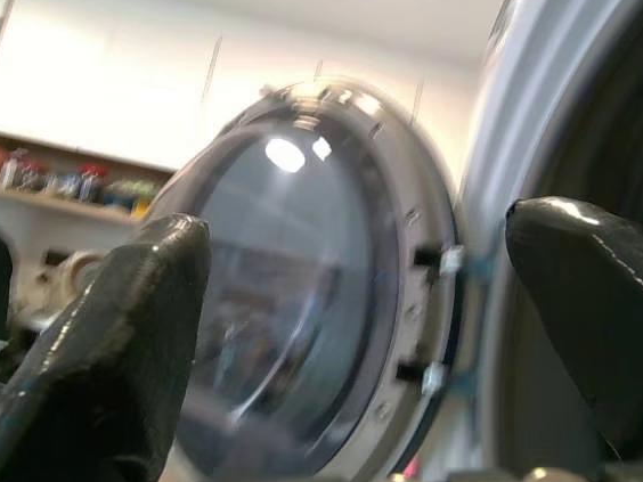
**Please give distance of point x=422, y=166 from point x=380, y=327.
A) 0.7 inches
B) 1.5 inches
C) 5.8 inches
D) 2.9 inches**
C

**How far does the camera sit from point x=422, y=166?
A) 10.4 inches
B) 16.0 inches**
B

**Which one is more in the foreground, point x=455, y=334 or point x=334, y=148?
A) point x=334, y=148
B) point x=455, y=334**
B

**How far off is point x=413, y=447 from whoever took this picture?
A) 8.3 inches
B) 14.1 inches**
B

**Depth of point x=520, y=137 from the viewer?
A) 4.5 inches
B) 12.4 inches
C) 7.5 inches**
B

